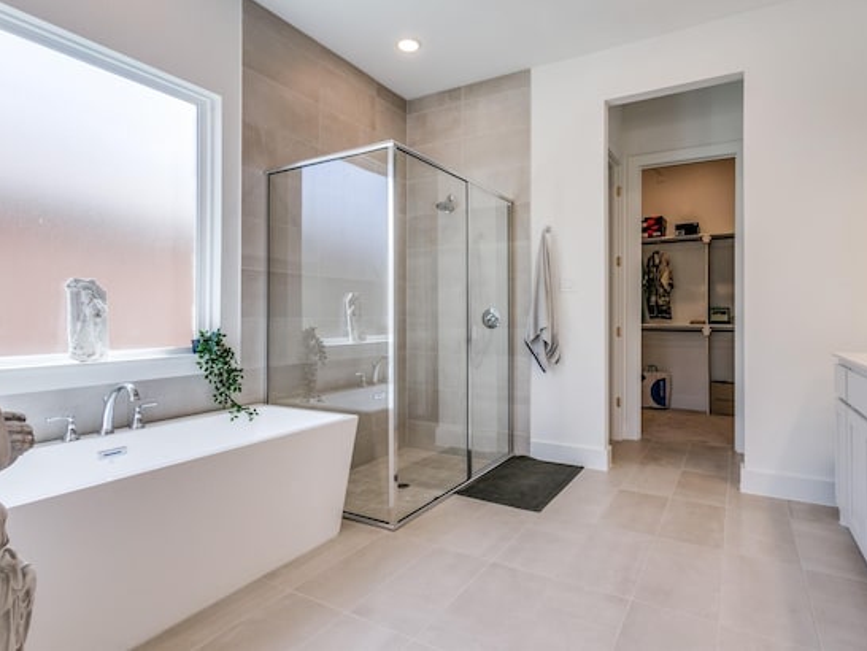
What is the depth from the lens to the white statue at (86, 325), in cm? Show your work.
Edge pixels: (85, 278), (90, 361)
Actual size parallel to the image plane ≈ 37.4 cm
Size in the image = √((90 − 85)² + (361 − 278)²) = 83 px
Focal length ≈ 480 px
Distance from the camera = focal length × actual size / size in the image = 480 × 37.4 / 83 = 216.3 cm
